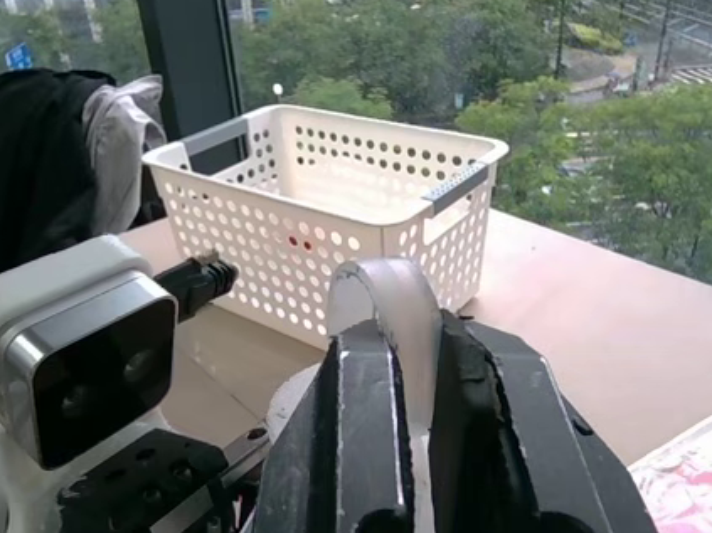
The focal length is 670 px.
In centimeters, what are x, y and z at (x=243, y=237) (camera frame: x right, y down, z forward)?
(-8.4, -2.1, 50.0)

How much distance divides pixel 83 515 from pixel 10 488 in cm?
2.2

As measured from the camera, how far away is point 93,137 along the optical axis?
3.522 ft

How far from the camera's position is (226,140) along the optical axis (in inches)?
24.56

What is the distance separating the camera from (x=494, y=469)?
0.068 m

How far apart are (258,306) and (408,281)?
443 mm

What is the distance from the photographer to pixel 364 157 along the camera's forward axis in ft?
1.984

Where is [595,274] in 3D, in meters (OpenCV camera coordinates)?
(0.195, 0.008, 0.546)

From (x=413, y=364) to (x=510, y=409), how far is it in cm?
2.3

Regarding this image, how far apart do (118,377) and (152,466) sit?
0.096 feet

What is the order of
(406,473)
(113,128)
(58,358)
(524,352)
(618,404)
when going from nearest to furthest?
(406,473), (524,352), (58,358), (618,404), (113,128)

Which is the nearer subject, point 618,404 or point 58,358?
point 58,358

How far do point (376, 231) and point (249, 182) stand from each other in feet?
0.828

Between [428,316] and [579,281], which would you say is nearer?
[428,316]

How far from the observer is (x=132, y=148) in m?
1.077

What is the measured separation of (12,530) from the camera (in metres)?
0.171

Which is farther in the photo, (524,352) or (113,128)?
(113,128)

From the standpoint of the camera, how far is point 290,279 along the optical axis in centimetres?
48.7

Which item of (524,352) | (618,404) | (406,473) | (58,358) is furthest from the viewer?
(618,404)

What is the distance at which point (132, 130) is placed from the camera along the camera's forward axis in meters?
1.067

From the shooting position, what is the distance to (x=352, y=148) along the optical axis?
1.998 feet

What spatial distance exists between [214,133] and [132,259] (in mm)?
452

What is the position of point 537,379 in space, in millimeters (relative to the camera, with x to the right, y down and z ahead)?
(21, 13, 76)
